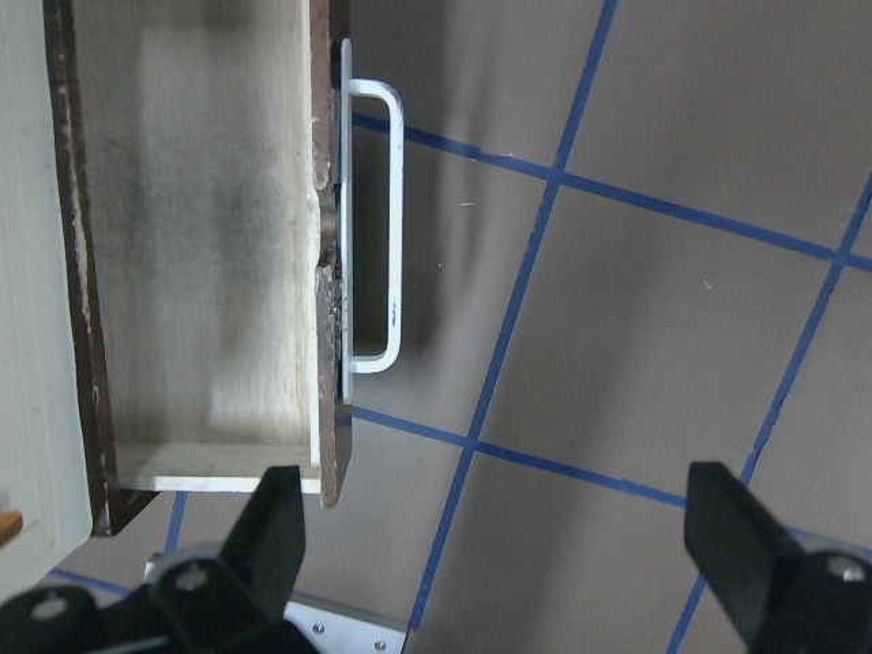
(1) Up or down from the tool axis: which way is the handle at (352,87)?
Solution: Up
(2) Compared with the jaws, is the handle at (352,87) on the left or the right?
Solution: Left
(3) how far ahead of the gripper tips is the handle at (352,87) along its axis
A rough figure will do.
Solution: Around 21cm
